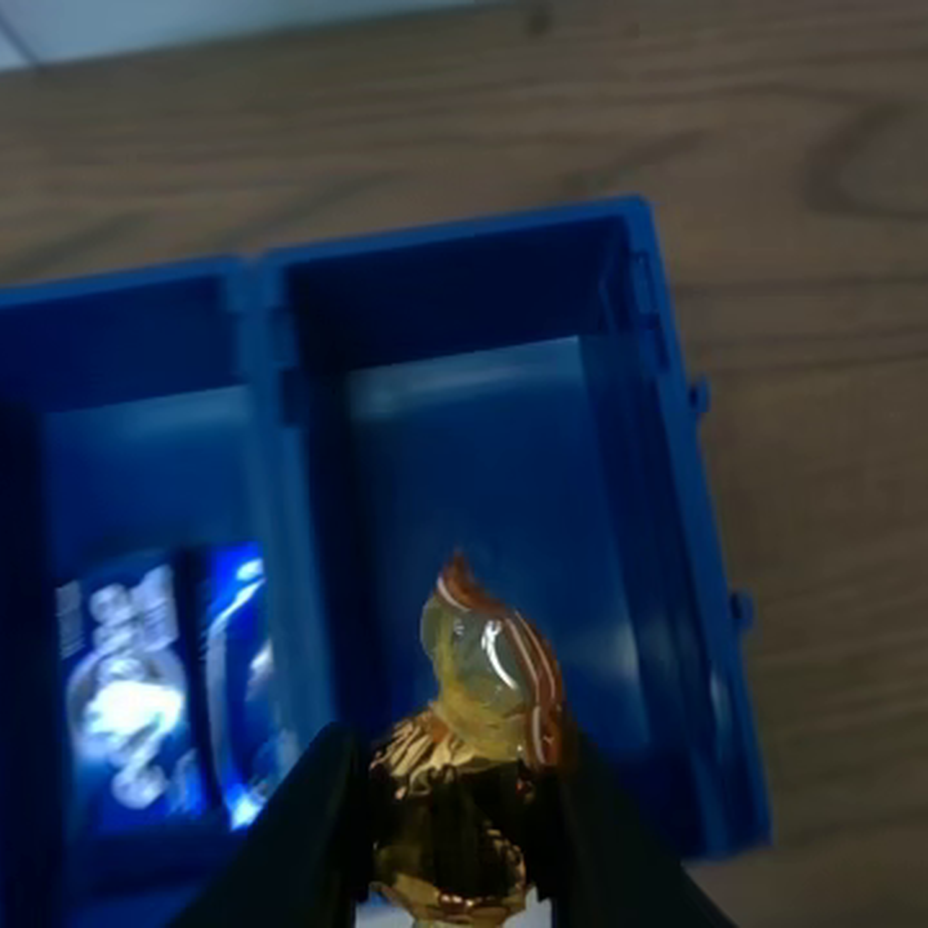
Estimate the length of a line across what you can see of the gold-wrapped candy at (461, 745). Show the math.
Real size ≈ 1.6 cm
Endpoints: (396, 728), (551, 769)
Size in the image = √((551 − 396)² + (769 − 728)²) = 160 px
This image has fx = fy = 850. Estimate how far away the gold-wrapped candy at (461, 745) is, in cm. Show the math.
Distance from the camera = focal length × real size ÷ size in the image = 850 × 1.6 ÷ 160 = 8.5 cm
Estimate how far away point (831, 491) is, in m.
0.29
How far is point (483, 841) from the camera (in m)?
0.08
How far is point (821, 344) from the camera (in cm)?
29.6
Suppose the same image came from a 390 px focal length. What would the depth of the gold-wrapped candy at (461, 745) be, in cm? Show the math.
Distance from the camera = focal length × real size ÷ size in the image = 390 × 1.6 ÷ 160 = 3.9 cm
